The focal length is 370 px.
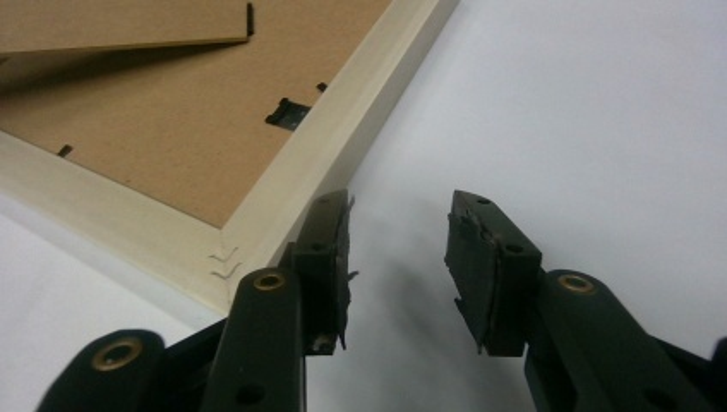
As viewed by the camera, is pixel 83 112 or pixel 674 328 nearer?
pixel 674 328

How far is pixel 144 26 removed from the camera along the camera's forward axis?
0.181 m

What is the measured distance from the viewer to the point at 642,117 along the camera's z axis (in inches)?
5.86

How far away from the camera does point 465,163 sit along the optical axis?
0.149m

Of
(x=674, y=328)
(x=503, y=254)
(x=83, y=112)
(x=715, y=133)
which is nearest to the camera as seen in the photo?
(x=503, y=254)

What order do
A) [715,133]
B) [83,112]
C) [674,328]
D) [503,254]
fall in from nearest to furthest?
[503,254] → [674,328] → [715,133] → [83,112]

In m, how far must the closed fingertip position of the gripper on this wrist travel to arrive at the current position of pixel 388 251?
0.023

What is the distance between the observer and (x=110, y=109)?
0.578 ft

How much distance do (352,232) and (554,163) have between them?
8.2cm

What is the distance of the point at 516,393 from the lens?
0.105 meters

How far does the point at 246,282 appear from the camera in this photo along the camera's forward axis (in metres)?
0.069

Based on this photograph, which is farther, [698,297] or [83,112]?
[83,112]

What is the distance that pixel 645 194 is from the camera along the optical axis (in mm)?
131

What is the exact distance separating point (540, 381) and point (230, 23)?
0.202 metres

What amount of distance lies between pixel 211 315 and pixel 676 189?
162mm

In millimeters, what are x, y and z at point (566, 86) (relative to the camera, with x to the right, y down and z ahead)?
(90, -52, 163)

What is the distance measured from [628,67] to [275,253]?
0.565ft

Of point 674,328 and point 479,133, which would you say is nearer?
point 674,328

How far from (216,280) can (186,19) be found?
0.154 meters

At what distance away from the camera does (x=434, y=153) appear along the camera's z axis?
0.154 m

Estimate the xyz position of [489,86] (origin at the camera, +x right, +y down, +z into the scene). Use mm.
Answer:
(58, -54, 170)

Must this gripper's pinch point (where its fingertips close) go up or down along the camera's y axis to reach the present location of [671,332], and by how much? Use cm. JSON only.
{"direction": "down", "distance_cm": 3.0}

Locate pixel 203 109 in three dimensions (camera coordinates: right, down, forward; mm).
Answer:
(-72, -43, 167)

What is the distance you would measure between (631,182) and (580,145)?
0.023 metres

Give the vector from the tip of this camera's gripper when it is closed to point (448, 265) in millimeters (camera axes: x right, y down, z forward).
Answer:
(18, 12, 3)

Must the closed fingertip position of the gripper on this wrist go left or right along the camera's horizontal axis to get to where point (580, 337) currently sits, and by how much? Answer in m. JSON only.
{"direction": "right", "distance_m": 0.023}

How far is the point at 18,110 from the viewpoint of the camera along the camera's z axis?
19.1 centimetres
